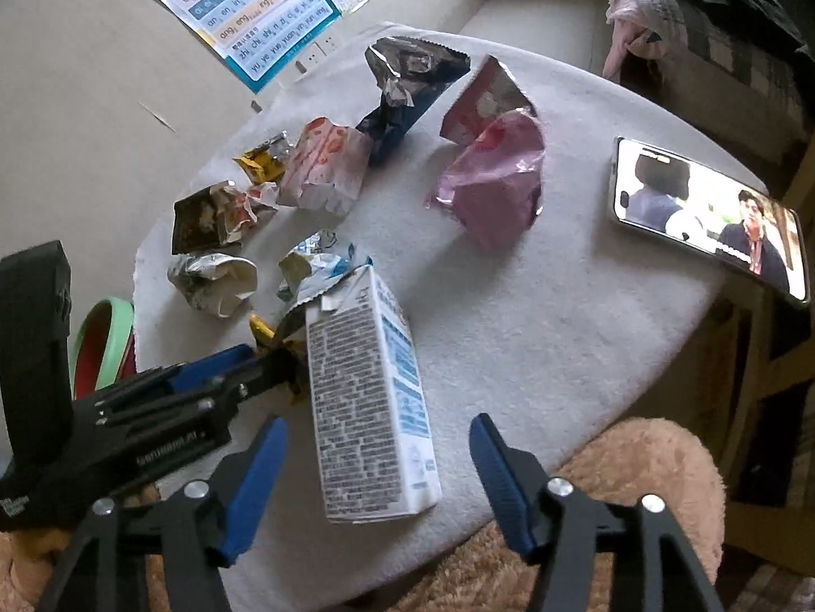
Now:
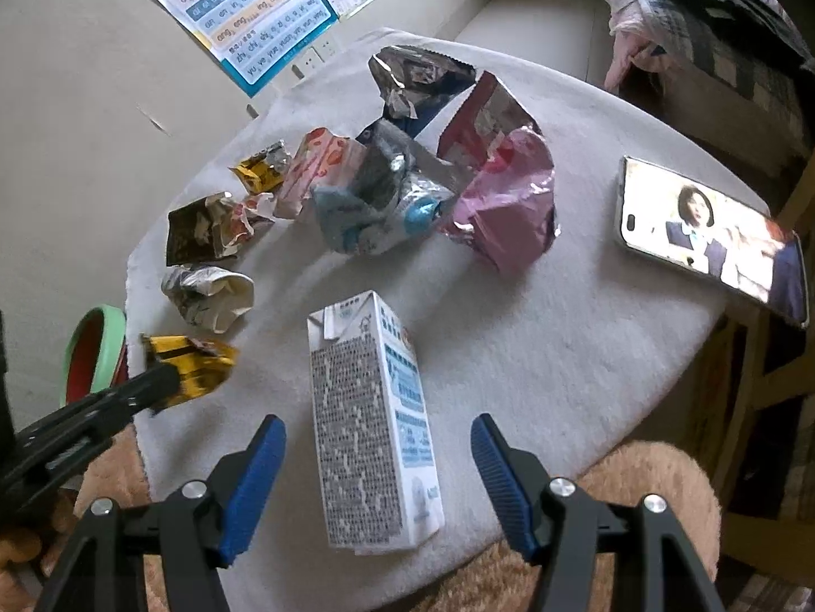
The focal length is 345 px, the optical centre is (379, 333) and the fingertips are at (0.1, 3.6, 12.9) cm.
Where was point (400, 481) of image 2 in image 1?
[398, 446]
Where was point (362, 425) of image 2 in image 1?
[360, 392]
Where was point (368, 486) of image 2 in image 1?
[367, 451]
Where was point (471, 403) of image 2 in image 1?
[466, 378]
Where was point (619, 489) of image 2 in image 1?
[618, 464]
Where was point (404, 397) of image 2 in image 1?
[401, 368]
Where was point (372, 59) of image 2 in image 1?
[368, 50]
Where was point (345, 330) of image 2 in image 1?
[343, 302]
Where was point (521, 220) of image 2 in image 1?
[505, 197]
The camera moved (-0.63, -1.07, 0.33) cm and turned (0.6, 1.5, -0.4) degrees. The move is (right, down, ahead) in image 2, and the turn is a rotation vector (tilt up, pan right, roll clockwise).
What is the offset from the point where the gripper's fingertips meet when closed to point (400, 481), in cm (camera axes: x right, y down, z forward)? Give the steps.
Match in image 1: (398, 446)
Lens distortion: too large to triangulate
Depth by eye ≈ 12.0 cm
Right of the camera ≈ 0.8 cm
Down from the camera ≈ 5.5 cm
Offset = (right, down, depth) − fingertips = (0.8, 5.5, 12.0) − (0.1, 3.6, 12.9) = (0.7, 1.9, -0.9) cm
Is that point where the fingertips would close? maybe
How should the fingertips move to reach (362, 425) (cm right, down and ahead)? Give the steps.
Match in image 1: (360, 392)
Lens distortion: small
Without the rotation = (360, 392) rotated by (-0.6, -1.5, 0.4) degrees = (350, 396)
Parallax in y = 396 − 425 = -29 px
Pixels from centre = 396 − 333 = 63 px
Depth = (focal length × move down − pixels from centre × move ahead) ÷ parallax = (345 × (-1.07) − 63 × 0.33) ÷ (-29) = (-369.15 − 20.79) ÷ (-29) = -389.94 ÷ (-29) = 13.4 cm
Right of the camera = (x − centre x) × depth ÷ focal length = (362 − 379) × 13.4 ÷ 345 = -0.7 cm
Down from the camera = (y − centre y) × depth ÷ focal length = (425 − 333) × 13.4 ÷ 345 = 3.6 cm
Offset = (right, down, depth) − fingertips = (-0.7, 3.6, 13.4) − (0.1, 3.6, 12.9) = (-0.8, 0.0, 0.5) cm
Is that point where the fingertips would close? yes
